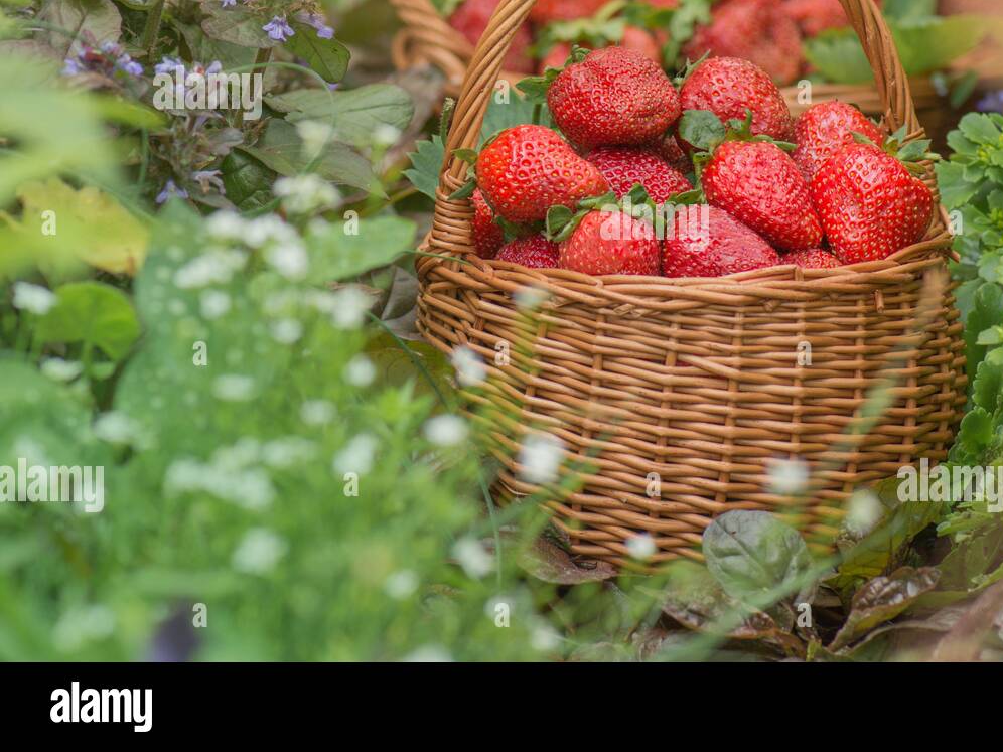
Operator: Hey, how wide's the red strawberry located at (613,99)?
[A] 84 millimeters [B] 39 millimeters
Robot: B
